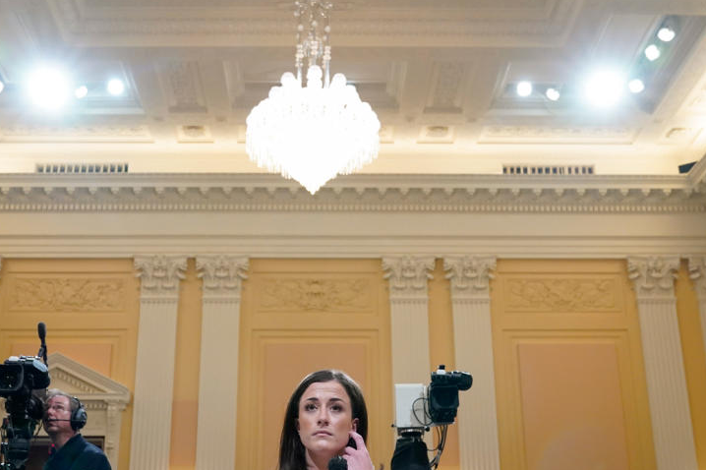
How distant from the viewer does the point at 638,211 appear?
12.3 meters

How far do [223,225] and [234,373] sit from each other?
2225 mm

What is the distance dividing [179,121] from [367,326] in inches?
159

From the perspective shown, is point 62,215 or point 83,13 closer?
point 83,13

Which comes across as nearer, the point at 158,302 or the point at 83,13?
the point at 83,13

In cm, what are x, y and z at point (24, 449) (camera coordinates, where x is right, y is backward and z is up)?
(-155, -374, -101)

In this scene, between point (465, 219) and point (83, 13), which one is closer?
point (83, 13)

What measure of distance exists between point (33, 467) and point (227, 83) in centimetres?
583

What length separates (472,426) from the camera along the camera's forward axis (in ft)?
36.0

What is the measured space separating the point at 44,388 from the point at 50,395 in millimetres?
194

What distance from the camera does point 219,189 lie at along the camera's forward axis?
11.9 metres

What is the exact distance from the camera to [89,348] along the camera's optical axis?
11371 mm

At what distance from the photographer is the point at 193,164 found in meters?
12.3

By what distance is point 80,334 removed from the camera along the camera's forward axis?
451 inches

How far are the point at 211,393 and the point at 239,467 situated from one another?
107cm

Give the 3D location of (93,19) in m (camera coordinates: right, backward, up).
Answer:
(-3.12, -9.82, 2.59)

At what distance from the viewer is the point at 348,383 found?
2177 mm

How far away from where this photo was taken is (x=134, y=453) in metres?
10.7

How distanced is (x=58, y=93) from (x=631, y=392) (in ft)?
29.6

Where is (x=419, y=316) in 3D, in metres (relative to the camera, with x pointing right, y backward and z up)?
(0.95, -11.64, -1.17)

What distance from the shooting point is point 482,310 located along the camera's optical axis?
462 inches
